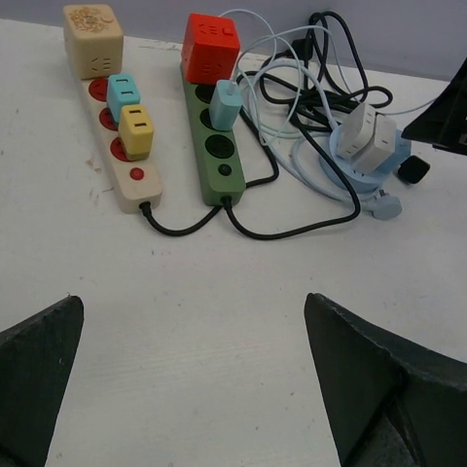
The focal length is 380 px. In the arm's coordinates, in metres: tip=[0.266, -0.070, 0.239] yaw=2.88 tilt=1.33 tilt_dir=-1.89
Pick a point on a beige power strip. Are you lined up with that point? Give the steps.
Beige power strip: pixel (93, 33)
Spot straight below the gripper: (140, 376)
Error right in the picture ≈ -0.088 m
Error up in the picture ≈ 0.336 m
Picture right, in the arm's axes = (cos(yaw), sin(yaw)) = (cos(2.88), sin(2.88)) = (-0.966, 0.259)
Picture up, in the arm's axes = (-sin(yaw), cos(yaw)) = (-0.259, -0.966)
Move = error right · picture right + error up · picture up = -0.088 · (-0.966, 0.259) + 0.336 · (-0.259, -0.966) = (-0.002, -0.347) m
New position = tip + move = (0.266, -0.070) + (-0.002, -0.347) = (0.264, -0.417) m
Distance to move = √((-0.002)² + (-0.347)²) = 0.347 m
Lined up (within 0.02 m)? 0.347 ≥ 0.02, so no
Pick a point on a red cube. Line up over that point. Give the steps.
Red cube: pixel (210, 51)
Spot straight below the gripper: (140, 376)
Error right in the picture ≈ 0.045 m
Error up in the picture ≈ 0.363 m
Picture right, in the arm's axes = (cos(yaw), sin(yaw)) = (cos(2.88), sin(2.88)) = (-0.966, 0.259)
Picture up, in the arm's axes = (-sin(yaw), cos(yaw)) = (-0.259, -0.966)
Move = error right · picture right + error up · picture up = 0.045 · (-0.966, 0.259) + 0.363 · (-0.259, -0.966) = (-0.137, -0.339) m
New position = tip + move = (0.266, -0.070) + (-0.137, -0.339) = (0.129, -0.409) m
Distance to move = √((-0.137)² + (-0.339)²) = 0.366 m
Lined up before the move (within 0.02 m)? 0.366 ≥ 0.02, so no
